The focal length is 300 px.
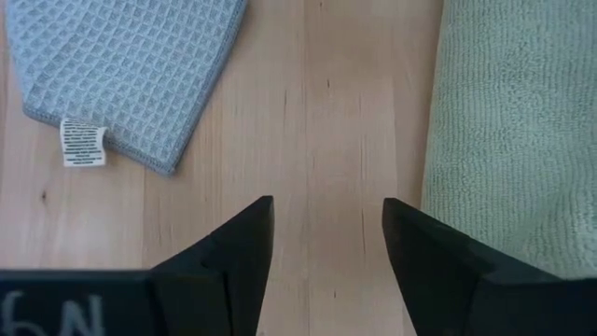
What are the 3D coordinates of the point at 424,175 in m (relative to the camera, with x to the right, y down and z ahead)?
(0.059, 0.003, 0.143)

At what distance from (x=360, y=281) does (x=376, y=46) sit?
12.5 cm

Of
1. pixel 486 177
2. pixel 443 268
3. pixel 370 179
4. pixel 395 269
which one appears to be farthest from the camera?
pixel 370 179

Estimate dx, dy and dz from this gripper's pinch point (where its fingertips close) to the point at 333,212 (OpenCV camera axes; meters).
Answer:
(0.007, 0.004, 0.049)

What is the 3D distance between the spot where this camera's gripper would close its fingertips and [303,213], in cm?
5.1

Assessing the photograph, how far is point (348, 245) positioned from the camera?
0.155 meters

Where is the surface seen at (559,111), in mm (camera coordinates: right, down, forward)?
(105, -23, 121)

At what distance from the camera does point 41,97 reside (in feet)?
0.552

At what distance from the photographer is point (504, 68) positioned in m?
0.129

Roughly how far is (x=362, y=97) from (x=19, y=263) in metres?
0.218

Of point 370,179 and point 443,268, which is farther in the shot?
point 370,179

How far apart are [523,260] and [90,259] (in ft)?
0.690

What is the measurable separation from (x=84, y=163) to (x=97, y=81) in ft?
0.158

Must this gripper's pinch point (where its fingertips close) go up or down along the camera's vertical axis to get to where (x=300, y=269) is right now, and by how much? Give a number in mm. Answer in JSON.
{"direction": "down", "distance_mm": 34}

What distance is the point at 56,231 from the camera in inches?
6.83

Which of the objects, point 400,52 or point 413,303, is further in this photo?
point 400,52

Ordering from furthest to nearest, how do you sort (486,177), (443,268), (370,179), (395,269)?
(370,179), (486,177), (395,269), (443,268)

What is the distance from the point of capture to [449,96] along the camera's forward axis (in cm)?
13.8

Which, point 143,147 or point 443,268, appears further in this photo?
point 143,147

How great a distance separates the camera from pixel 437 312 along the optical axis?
75 mm

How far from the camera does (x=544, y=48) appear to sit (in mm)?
125

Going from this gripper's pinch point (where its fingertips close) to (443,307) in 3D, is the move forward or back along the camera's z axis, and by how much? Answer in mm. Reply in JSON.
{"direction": "back", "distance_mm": 37}

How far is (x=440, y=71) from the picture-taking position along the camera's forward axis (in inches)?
5.67

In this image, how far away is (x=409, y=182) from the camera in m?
0.155

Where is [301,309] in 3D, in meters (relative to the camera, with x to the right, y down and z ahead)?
(0.002, 0.072, 0.155)

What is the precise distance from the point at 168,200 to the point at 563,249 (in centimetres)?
17.7

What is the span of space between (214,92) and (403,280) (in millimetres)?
137
